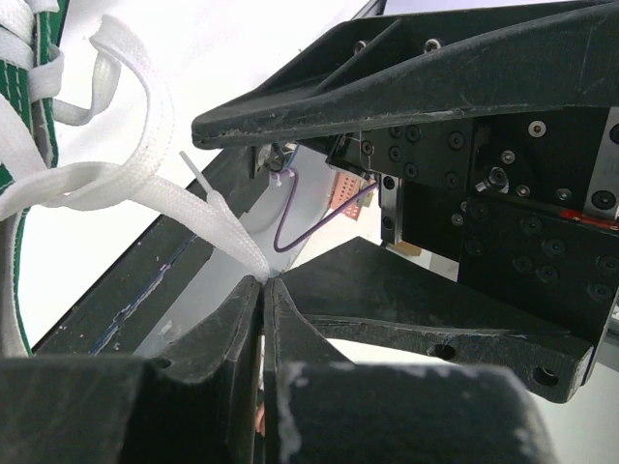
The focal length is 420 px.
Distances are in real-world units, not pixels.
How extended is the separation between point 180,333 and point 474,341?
434 mm

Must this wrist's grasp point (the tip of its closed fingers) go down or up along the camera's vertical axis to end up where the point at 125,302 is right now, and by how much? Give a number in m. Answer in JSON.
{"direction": "down", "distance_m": 0.044}

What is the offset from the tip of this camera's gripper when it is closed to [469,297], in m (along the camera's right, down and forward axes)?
(0.074, 0.006, 0.009)

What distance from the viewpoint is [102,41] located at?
0.119 meters

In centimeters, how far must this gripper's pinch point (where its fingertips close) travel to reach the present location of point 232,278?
47.3

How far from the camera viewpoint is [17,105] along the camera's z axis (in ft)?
0.399

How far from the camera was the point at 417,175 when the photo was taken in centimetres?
17.1

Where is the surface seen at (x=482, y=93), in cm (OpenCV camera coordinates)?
(4.5, -3.7, 11.4)

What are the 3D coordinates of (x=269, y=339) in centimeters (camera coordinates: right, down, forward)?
(-0.9, 2.3, 8.9)

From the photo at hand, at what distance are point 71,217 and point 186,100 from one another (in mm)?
123

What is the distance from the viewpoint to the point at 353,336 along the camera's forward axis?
0.156m

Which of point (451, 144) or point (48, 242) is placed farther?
point (48, 242)

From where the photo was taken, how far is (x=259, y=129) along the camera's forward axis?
124 mm

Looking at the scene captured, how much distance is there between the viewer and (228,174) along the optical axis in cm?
44.4

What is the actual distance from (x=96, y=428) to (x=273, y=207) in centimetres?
62.2

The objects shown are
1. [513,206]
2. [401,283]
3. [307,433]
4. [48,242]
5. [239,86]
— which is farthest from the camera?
[239,86]

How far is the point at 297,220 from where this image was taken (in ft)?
2.813

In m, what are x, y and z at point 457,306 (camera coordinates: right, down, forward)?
(0.053, 0.027, 0.155)

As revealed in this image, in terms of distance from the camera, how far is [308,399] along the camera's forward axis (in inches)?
1.25

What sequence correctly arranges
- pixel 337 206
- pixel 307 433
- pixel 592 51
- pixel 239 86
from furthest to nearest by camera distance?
pixel 337 206
pixel 239 86
pixel 592 51
pixel 307 433

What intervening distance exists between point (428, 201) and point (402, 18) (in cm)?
7.4

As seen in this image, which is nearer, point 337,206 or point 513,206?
point 513,206

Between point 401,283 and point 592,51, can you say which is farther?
point 401,283

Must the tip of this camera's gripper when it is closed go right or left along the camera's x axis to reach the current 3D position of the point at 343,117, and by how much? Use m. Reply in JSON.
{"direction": "right", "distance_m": 0.025}

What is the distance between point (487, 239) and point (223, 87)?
275 millimetres

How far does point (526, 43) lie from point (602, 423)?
75.18 inches

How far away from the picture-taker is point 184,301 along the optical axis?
481 millimetres
